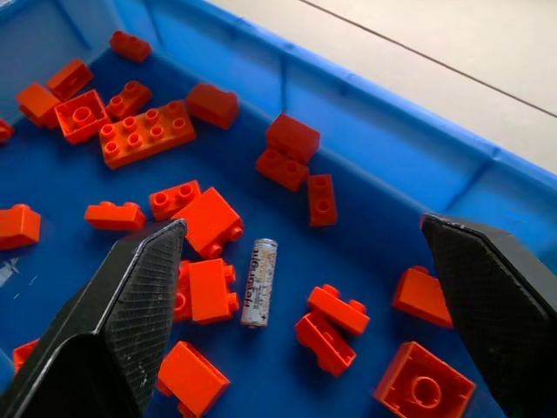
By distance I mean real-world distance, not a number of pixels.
The estimated distance from pixel 17,111 to pixel 244,312 is 8.7 inches.
From where the picture was taken, the batteries near 259,282 are about 6.9 inches away.
In the depth comparison of pixel 244,312 and pixel 17,111, the closer one is pixel 244,312.
Out of pixel 178,43 and pixel 278,288, closest to the camera is pixel 278,288.
Comparing how far pixel 457,198 and pixel 65,45 are from the camera, the nearer is pixel 457,198.
Relative to the camera, pixel 126,299 sits at a depth of 2.5 inches.
The direct distance between the batteries near 259,282 and pixel 178,43 works out to 6.9 inches.
